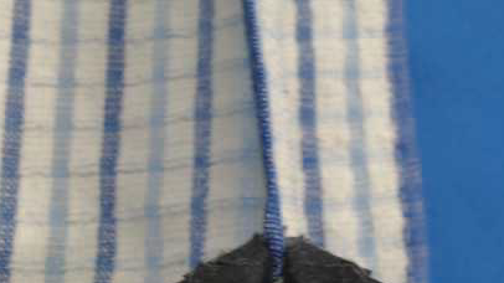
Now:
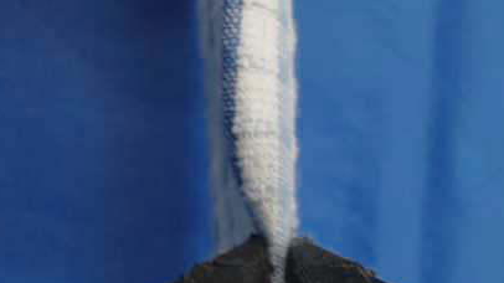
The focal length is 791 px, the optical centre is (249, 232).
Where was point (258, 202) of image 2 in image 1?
moved
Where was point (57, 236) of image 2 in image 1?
out of view
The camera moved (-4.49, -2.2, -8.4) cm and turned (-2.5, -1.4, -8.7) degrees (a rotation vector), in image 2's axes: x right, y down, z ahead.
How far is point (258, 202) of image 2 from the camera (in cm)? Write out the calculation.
Same point in image 1: it moved, so can't triangulate
Depth ≈ 15.9 cm
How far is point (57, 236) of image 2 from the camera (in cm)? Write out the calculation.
Same point in image 1: out of view, so can't triangulate
Depth ≈ 29.7 cm
